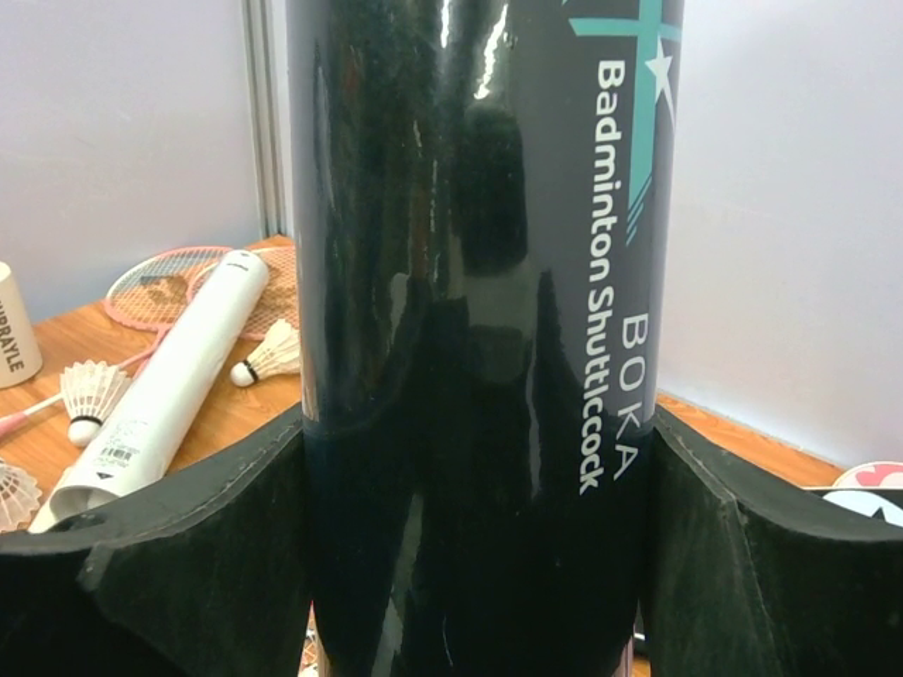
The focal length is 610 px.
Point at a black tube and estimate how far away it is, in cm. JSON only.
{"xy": [484, 106], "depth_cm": 8.1}
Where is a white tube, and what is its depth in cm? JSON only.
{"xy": [127, 457], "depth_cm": 49.1}
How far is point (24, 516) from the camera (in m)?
0.50
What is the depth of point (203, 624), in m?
0.08
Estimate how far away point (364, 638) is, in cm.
10.4
